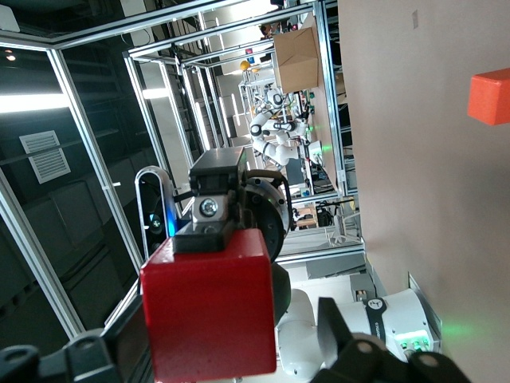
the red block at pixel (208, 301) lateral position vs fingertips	Left by 1.0 centimeters.
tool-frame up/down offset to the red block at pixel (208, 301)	Up by 1.8 centimeters.
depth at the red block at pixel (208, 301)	12.9 centimeters.
